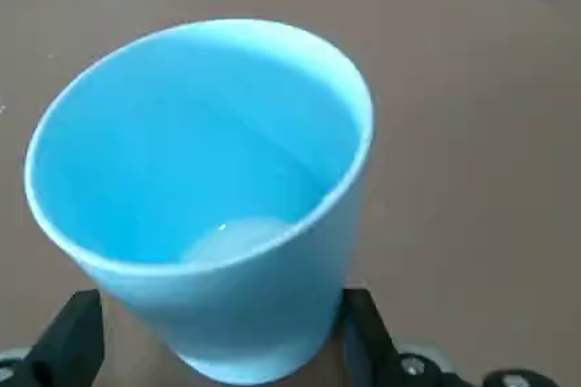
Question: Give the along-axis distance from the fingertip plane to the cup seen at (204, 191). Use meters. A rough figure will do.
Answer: 0.01

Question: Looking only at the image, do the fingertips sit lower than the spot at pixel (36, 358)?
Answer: no

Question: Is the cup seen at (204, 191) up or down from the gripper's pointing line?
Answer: up

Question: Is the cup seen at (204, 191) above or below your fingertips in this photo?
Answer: above

